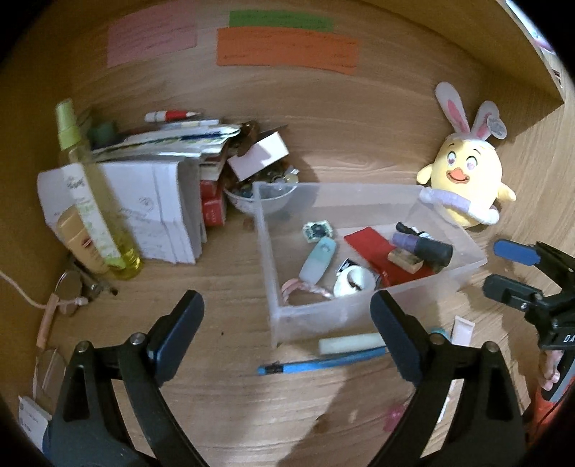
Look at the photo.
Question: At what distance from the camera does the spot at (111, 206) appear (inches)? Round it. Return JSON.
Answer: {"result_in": 7}

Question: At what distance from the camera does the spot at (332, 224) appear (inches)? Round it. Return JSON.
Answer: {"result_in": 12}

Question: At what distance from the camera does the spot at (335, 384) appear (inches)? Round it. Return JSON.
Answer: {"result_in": 6}

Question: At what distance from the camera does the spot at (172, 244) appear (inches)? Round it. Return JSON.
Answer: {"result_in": 9}

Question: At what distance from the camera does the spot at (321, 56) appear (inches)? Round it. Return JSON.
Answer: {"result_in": 10}

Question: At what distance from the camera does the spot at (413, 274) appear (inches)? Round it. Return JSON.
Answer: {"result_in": 9}

